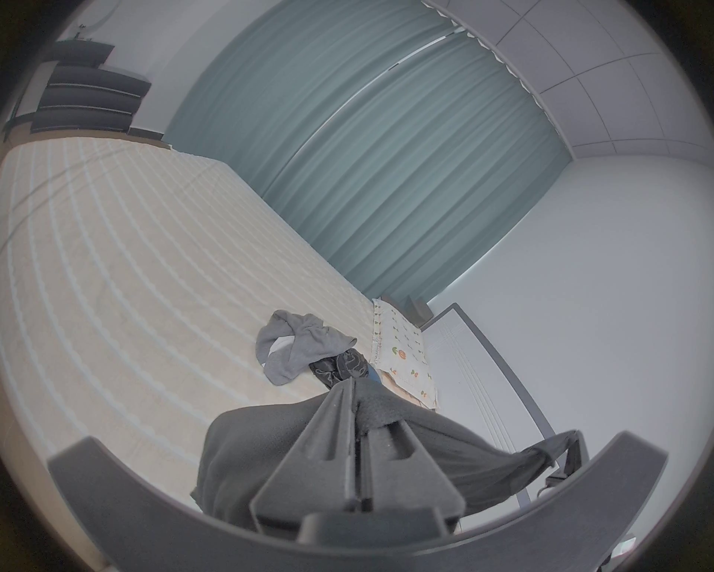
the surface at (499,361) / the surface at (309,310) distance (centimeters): 92.6
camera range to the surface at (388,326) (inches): 41.8
